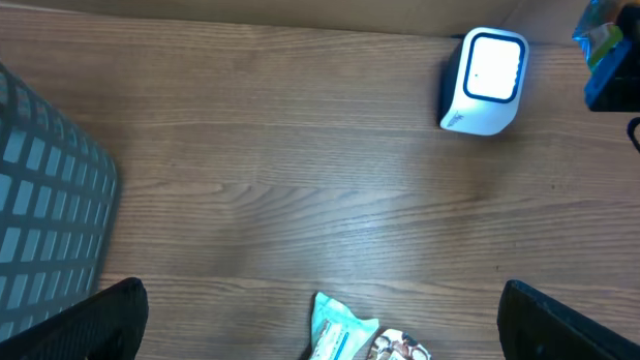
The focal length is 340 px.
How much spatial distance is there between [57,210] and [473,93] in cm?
48.3

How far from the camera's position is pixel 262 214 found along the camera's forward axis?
456mm

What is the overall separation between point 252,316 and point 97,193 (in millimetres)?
233

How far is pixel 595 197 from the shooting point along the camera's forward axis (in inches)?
19.27

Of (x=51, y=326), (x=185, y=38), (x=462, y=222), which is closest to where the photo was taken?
(x=51, y=326)

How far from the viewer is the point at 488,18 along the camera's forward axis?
0.49 meters

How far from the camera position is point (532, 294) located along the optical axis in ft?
0.26

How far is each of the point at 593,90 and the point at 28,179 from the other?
17.95 inches

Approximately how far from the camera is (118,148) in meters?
0.46

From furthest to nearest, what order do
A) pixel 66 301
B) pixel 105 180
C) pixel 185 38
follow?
pixel 185 38
pixel 105 180
pixel 66 301

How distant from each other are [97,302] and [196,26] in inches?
20.84

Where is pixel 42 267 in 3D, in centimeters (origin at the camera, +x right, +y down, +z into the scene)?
(-24.2, 7.6, 29.0)

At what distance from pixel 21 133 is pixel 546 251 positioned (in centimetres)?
59.9

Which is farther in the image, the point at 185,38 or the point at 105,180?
the point at 185,38

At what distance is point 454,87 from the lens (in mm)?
451

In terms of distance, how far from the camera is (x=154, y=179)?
17.99 inches

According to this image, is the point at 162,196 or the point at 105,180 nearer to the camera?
the point at 105,180

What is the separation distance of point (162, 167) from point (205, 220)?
9.7cm

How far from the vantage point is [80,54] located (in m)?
0.49

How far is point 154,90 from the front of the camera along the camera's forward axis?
486 millimetres

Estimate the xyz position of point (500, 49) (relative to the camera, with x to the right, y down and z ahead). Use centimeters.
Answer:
(23.7, -17.2, 43.7)

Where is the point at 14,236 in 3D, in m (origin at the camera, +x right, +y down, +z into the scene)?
(-0.233, 0.043, 0.253)

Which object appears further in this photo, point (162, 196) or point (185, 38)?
point (185, 38)
